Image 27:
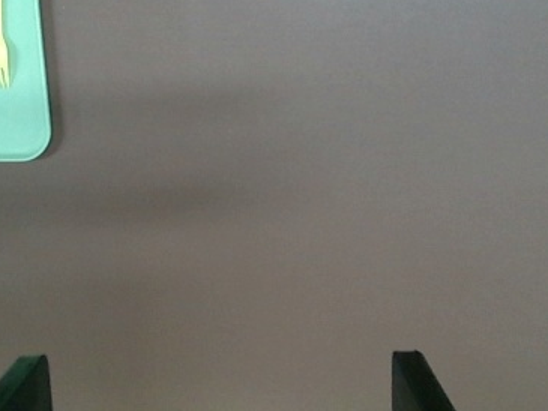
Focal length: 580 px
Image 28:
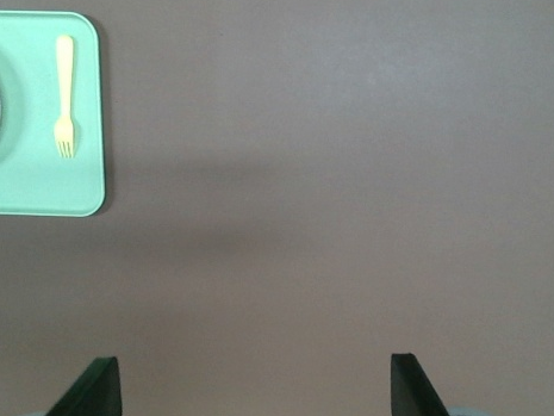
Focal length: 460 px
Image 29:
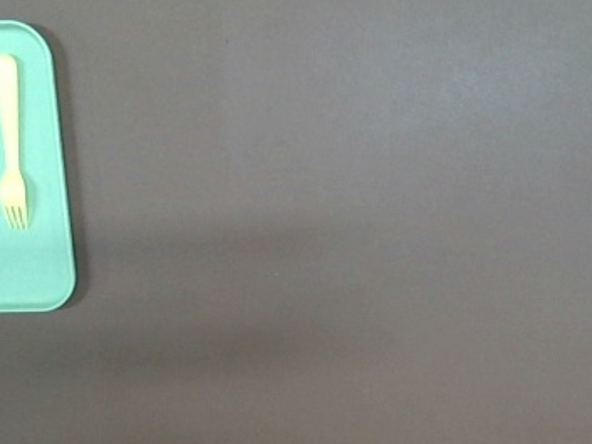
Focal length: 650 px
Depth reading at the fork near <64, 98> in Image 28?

about 601 millimeters

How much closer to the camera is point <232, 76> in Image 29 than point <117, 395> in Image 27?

116 millimeters

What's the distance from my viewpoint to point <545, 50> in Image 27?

about 578 millimeters

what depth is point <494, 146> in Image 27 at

about 611 millimeters

